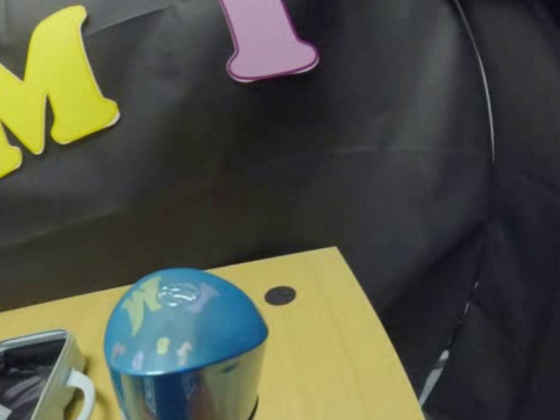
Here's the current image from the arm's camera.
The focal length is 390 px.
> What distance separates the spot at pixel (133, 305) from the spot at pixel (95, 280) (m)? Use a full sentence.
The vector from the spot at pixel (133, 305) to the spot at pixel (95, 280) has a length of 0.82 m.
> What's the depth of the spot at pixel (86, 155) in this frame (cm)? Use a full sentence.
The camera is separated from the spot at pixel (86, 155) by 70 cm.
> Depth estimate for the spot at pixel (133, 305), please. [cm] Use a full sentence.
From the viewpoint of this photo, the spot at pixel (133, 305) is 7 cm away.
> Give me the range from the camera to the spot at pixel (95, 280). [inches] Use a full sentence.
The depth of the spot at pixel (95, 280) is 31 in.
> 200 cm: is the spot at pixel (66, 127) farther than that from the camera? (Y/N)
N
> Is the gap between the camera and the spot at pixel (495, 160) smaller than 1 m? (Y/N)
Y
